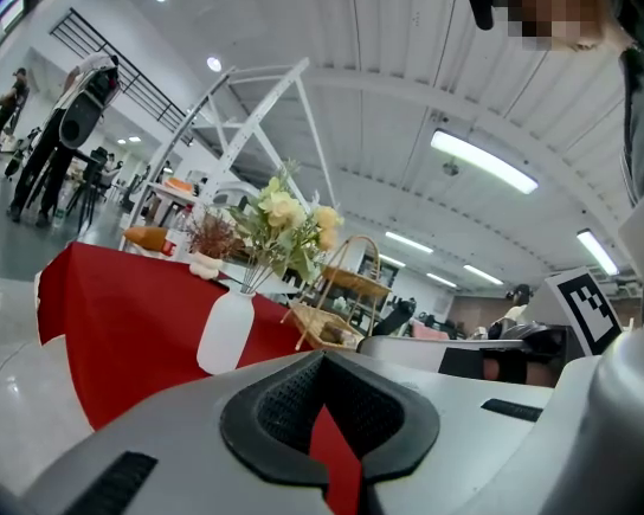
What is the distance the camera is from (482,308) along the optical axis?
3970 mm

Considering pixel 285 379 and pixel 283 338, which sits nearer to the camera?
pixel 285 379

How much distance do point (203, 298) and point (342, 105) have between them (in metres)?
2.429

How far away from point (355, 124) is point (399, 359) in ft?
8.684

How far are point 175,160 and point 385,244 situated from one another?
6.482 metres

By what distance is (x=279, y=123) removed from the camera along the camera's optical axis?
116.6 centimetres

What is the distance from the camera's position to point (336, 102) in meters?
1.756

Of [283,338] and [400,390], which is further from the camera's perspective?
[283,338]

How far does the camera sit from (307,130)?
3.761 ft

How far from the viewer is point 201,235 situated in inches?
21.08

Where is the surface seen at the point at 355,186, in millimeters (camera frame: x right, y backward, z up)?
(683, -3473, 1442)

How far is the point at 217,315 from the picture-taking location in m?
0.201

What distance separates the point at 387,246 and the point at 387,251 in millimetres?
119

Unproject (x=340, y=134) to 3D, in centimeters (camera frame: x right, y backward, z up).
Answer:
(26.6, -228.4, 176.6)

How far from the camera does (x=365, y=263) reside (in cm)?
424.0

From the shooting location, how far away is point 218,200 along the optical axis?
96.0cm

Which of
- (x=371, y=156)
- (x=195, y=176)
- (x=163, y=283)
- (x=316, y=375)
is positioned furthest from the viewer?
(x=195, y=176)

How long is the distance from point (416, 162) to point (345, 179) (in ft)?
4.811

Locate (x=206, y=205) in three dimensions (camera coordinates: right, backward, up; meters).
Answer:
(-0.453, -0.619, 0.209)

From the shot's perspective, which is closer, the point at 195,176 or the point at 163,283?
the point at 163,283

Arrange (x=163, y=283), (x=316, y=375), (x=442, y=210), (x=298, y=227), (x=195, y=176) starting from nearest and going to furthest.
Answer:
(x=316, y=375) → (x=298, y=227) → (x=163, y=283) → (x=442, y=210) → (x=195, y=176)

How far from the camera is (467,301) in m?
4.424

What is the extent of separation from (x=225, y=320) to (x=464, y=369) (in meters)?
0.236
